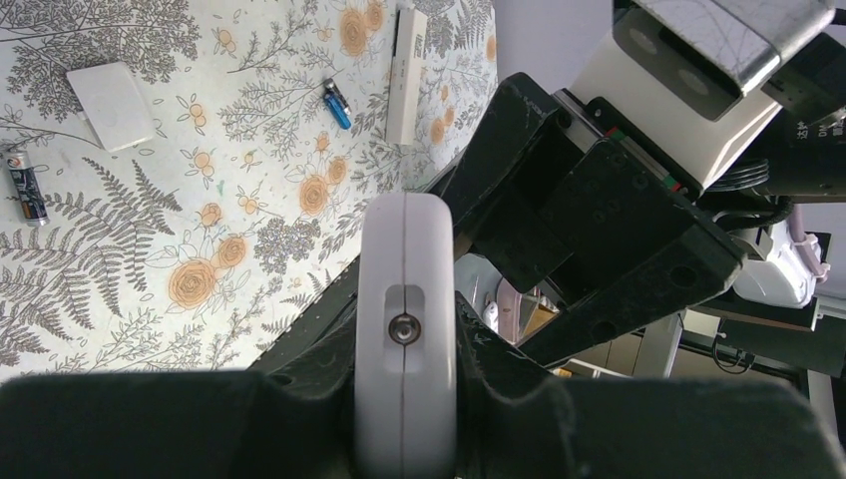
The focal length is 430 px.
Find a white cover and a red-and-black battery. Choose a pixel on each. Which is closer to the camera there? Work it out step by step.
White cover: pixel (113, 92), depth ~ 26.4 cm
Red-and-black battery: pixel (27, 191), depth ~ 23.6 cm
Comparison: 23.6 < 26.4
Closer to the camera: red-and-black battery
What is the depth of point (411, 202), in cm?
8.5
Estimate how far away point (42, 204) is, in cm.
24.4
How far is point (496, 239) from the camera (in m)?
0.203
